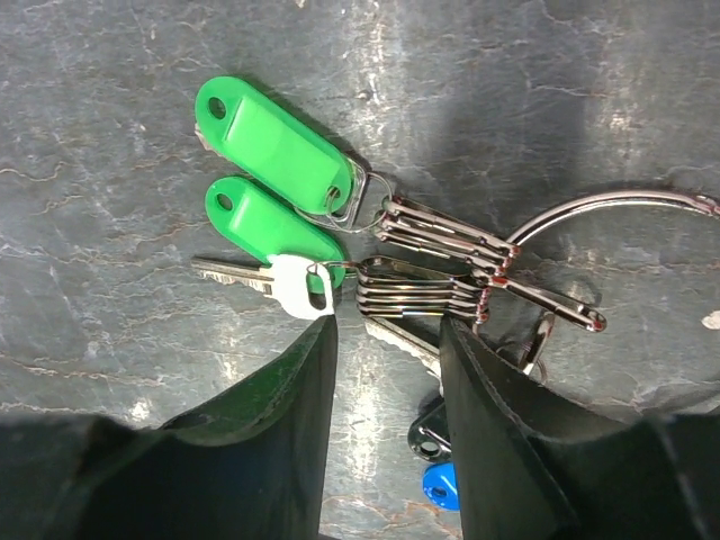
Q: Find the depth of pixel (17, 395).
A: It's about 0.243 m away.
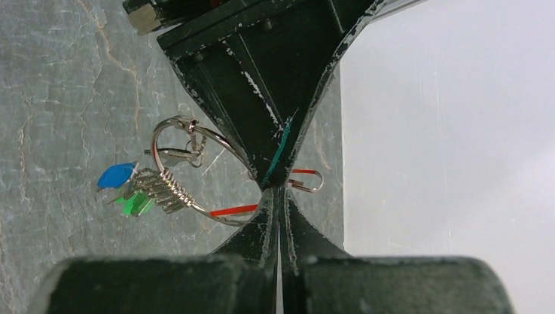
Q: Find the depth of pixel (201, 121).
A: It's about 0.509 m away.
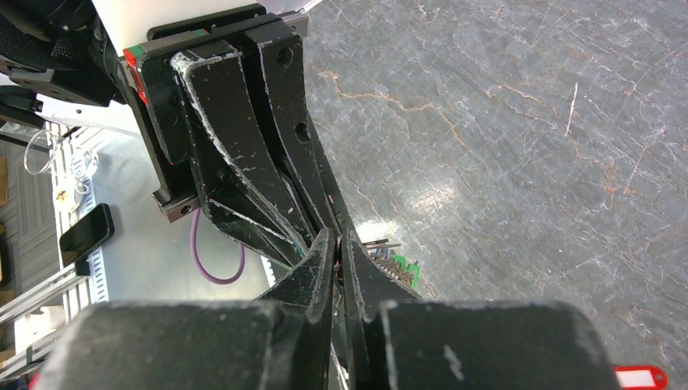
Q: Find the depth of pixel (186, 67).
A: It's about 0.113 m away.
